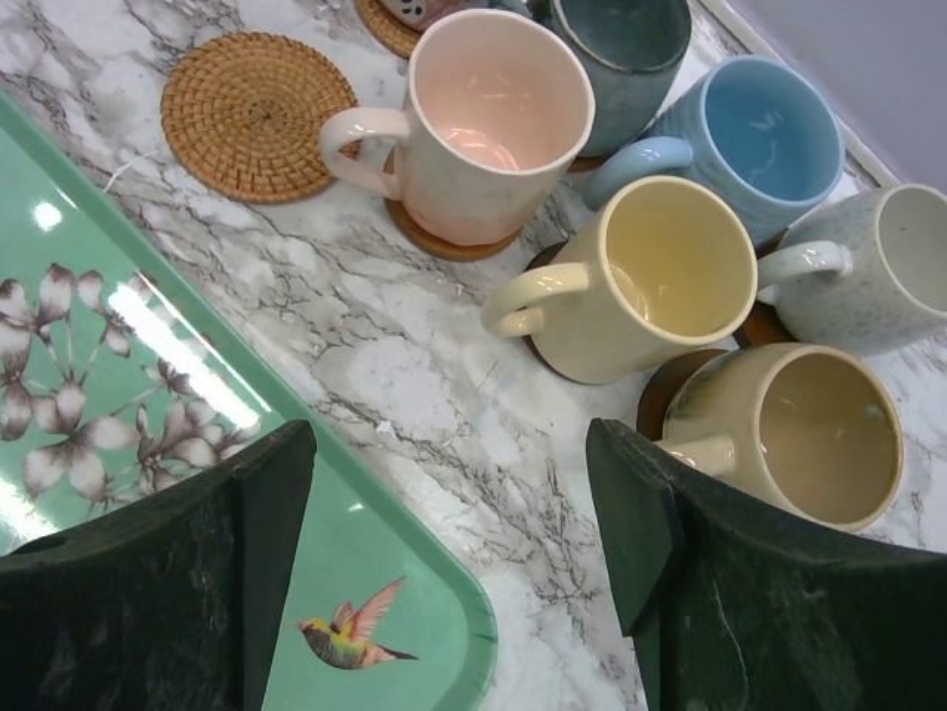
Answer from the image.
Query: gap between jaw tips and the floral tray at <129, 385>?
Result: Approximately 20.7 centimetres.
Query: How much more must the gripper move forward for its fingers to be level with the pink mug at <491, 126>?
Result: Approximately 22.5 centimetres.
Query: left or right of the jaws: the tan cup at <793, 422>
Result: Right.
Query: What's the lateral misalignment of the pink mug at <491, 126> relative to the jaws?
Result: Right by 1.9 centimetres.
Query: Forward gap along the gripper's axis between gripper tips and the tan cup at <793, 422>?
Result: Approximately 9.4 centimetres.
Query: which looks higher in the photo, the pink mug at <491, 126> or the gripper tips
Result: The pink mug at <491, 126>.
